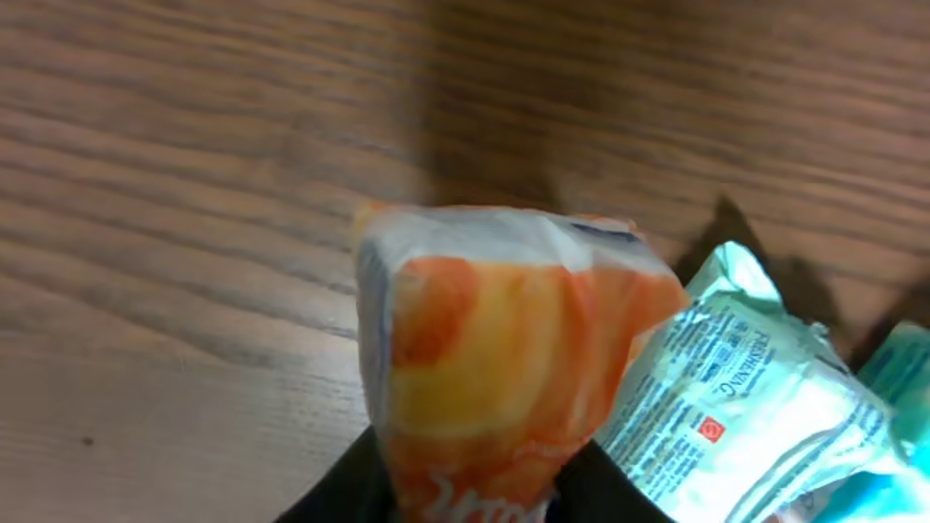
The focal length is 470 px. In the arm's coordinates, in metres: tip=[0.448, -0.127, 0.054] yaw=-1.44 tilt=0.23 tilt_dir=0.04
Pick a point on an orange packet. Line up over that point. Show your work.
Orange packet: at (494, 365)
Where the gripper would land: (462, 324)
Gap right in the picture ~ 0.004 m
Gap up in the picture ~ 0.027 m (measured in the arm's xy plane; from this camera angle, the point appears below the landing spot)
Picture right, in the arm's axes = (cos(yaw), sin(yaw)) = (cos(-1.44), sin(-1.44)) = (0.130, -0.991)
Picture up, in the arm's axes = (-sin(yaw), cos(yaw)) = (0.991, 0.130)
Move = gap right * picture right + gap up * picture up = 0.004 * (0.130, -0.991) + 0.027 * (0.991, 0.130) = (0.027, 0.000) m
New position = tip + move = (0.448, -0.127) + (0.027, 0.000) = (0.475, -0.127) m
Distance to move = sqrt(0.027**2 + 0.000**2) = 0.027 m
Lined up already (within 0.02 m)? 0.027 >= 0.02, so no
